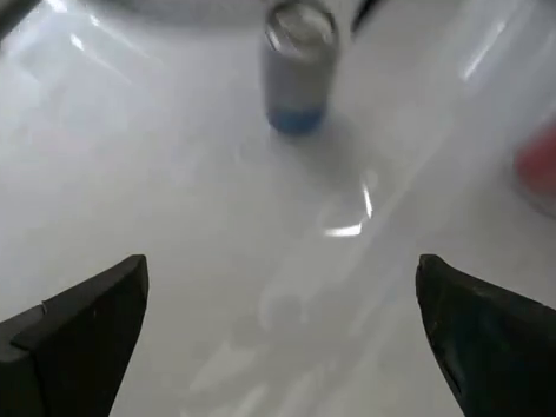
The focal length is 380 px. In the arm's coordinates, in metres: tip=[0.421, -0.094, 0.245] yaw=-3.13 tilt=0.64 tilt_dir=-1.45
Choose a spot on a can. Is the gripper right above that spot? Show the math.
Can: at (302, 40)
Spot straight below the gripper: (282, 307)
Gap right in the image ≈ 0.019 m
Gap up in the image ≈ 0.192 m
Image right, in the arm's axes = (cos(yaw), sin(yaw)) = (cos(-3.13), sin(-3.13)) = (-1.000, -0.012)
Image up, in the arm's axes = (-sin(yaw), cos(yaw)) = (0.012, -1.000)
Move = gap right × image right + gap up × image up = 0.019 × (-1.000, -0.012) + 0.192 × (0.012, -1.000) = (-0.017, -0.192) m
Target = tip + move = (0.421, -0.094) + (-0.017, -0.192) = (0.404, -0.286) m
Length of the move = √((-0.017)² + (-0.192)²) = 0.193 m
Lined up (within 0.02 m)? 0.193 ≥ 0.02, so no
